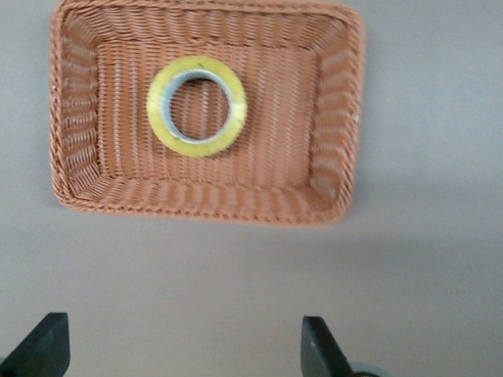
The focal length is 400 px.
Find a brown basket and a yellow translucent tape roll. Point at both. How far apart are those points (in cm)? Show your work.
Brown basket: pixel (294, 51), depth ~ 48.3 cm
Yellow translucent tape roll: pixel (185, 68), depth ~ 44.3 cm
Difference in the image plane ~ 13.5 cm
Depth difference = 48.3 - 44.3 = 4.0 cm
Straight-line distance = sqrt(difference in the image plane**2 + depth difference**2) = sqrt(13.5**2 + 4.0**2) = 14.1 cm
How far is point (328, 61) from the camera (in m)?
0.47
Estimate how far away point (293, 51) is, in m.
0.48
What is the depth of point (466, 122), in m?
0.49
